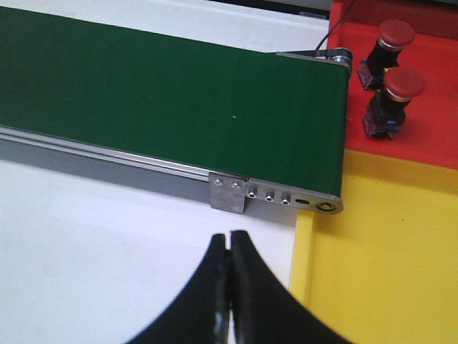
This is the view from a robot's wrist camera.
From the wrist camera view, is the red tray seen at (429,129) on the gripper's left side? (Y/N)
N.
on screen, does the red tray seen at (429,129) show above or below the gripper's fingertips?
Above.
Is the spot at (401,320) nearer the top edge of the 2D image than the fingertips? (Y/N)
N.
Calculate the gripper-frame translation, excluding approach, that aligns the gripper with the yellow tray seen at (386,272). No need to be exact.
14 cm to the right, then 13 cm down.
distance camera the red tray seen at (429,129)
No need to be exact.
41 cm.
